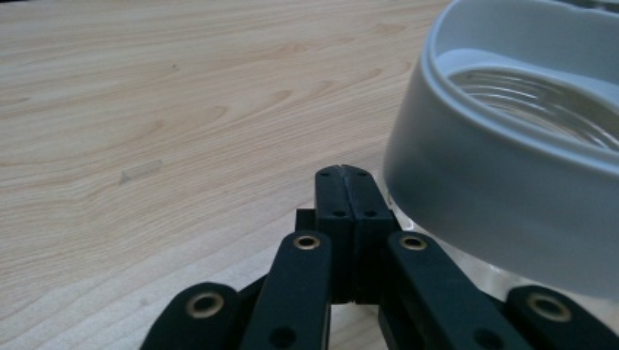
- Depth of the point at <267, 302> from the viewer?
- 5.5 cm
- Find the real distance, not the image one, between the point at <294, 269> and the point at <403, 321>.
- 2.7 cm
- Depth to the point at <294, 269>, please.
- 6.4 cm
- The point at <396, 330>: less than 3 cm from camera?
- no
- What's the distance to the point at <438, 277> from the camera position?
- 6.1 cm
